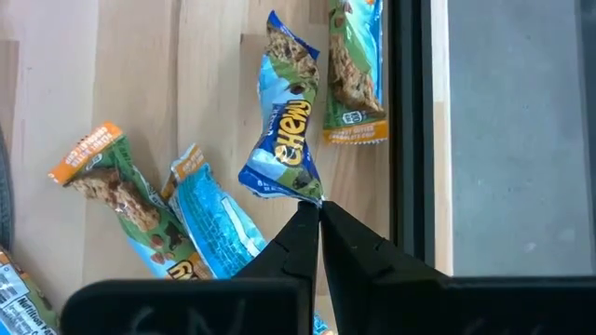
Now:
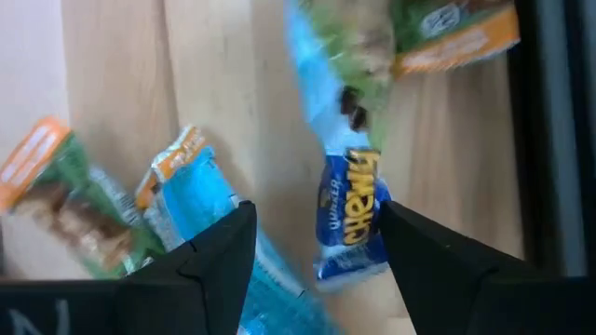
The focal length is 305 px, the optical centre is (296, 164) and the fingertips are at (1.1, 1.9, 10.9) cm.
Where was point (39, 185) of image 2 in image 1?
[98, 169]
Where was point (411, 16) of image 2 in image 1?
[337, 111]
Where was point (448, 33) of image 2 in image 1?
[355, 125]
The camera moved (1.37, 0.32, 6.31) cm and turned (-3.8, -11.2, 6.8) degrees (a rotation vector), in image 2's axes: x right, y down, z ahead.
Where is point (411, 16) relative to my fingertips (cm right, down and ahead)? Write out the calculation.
Match in image 1: (337, 111)
Lens distortion: small
Without the rotation = (337, 111) rotated by (3.8, 11.2, -6.8) degrees = (393, 78)
Parallax in y = 78 - 16 = 62 px
Pixels from centre = 78 - 164 = -86 px
Depth = (focal length * move down - pixels from centre * move ahead) / parallax = (305 * 0.32 - (-86) * 6.31) / 62 = (97.6 - (-542.66)) / 62 = 640.26 / 62 = 10.3 cm
Right of the camera = (x - centre x) * depth / focal length = (411 - 296) * 10.3 / 305 = 3.9 cm
Down from the camera = (y - centre y) * depth / focal length = (16 - 164) * 10.3 / 305 = -5.0 cm
From the fingertips = (right, down, depth) - fingertips = (3.9, -5.0, 10.3) - (1.1, 1.9, 10.9) = (2.8, -6.9, -0.6) cm
Between the fingers? no
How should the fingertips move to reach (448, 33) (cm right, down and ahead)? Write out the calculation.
Match in image 1: (355, 125)
Lens distortion: small
Without the rotation = (355, 125) rotated by (3.8, 11.2, -6.8) degrees = (414, 90)
Parallax in y = 90 - 33 = 57 px
Pixels from centre = 90 - 164 = -74 px
Depth = (focal length * move down - pixels from centre * move ahead) / parallax = (305 * 0.32 - (-74) * 6.31) / 57 = (97.6 - (-466.94)) / 57 = 564.54 / 57 = 9.9 cm
Right of the camera = (x - centre x) * depth / focal length = (448 - 296) * 9.9 / 305 = 4.9 cm
Down from the camera = (y - centre y) * depth / focal length = (33 - 164) * 9.9 / 305 = -4.3 cm
From the fingertips = (right, down, depth) - fingertips = (4.9, -4.3, 9.9) - (1.1, 1.9, 10.9) = (3.8, -6.2, -1.0) cm
Between the fingers? no
